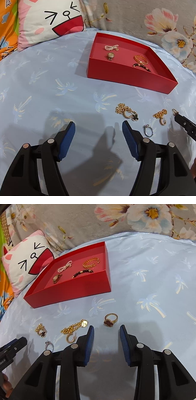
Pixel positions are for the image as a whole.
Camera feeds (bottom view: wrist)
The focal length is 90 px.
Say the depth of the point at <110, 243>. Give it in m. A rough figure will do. 0.35
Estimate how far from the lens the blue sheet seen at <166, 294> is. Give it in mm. 136
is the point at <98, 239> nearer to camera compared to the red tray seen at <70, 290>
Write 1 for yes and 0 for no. 0
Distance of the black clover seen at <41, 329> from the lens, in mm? 172
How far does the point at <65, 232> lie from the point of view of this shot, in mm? 407
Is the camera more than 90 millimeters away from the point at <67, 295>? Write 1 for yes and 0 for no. 1
